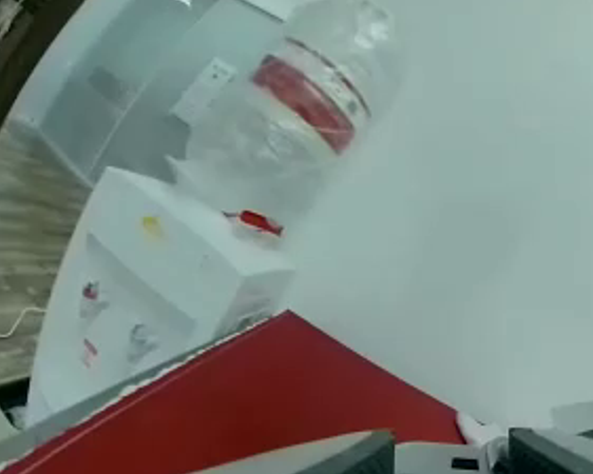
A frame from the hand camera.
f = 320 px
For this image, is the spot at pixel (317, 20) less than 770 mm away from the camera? yes
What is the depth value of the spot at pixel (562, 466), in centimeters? 5 cm
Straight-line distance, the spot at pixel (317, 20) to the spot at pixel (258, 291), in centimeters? 45 cm
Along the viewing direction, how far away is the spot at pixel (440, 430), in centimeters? 45 cm
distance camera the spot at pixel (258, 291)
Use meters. 0.54 m
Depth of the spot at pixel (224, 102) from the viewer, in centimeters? 52 cm
